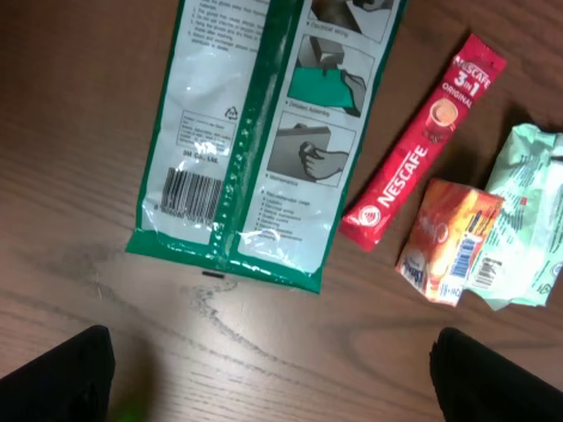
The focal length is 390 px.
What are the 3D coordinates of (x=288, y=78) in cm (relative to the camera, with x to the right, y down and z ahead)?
(0.4, -8.2, 23.9)

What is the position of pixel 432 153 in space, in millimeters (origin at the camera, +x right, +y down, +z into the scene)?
(102, -39, 266)

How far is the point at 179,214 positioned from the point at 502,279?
230mm

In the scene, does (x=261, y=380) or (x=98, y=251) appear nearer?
(x=98, y=251)

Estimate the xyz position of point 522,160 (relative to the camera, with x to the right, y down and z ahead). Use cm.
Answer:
(15.8, -3.3, 25.8)

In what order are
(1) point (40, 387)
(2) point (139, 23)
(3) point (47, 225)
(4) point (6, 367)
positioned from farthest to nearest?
(4) point (6, 367)
(3) point (47, 225)
(2) point (139, 23)
(1) point (40, 387)

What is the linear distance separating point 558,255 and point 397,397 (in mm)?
165

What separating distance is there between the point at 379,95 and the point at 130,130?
0.551 feet

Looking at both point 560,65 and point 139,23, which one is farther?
point 560,65

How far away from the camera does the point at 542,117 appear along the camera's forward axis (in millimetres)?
277

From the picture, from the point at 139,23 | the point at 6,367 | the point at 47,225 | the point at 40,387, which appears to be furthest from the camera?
the point at 6,367

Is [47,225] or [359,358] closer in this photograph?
[47,225]

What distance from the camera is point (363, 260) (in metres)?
0.291

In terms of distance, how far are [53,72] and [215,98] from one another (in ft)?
0.347

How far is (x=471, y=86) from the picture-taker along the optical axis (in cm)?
25.7

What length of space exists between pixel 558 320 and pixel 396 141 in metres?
0.205

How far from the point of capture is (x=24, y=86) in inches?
9.52

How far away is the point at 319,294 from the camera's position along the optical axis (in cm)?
29.4

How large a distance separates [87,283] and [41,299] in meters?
0.037

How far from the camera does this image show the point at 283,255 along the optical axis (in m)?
0.267

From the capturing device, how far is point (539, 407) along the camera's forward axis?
2.42 inches

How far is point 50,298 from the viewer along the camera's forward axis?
0.908ft

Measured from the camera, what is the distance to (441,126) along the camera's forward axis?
0.261 metres
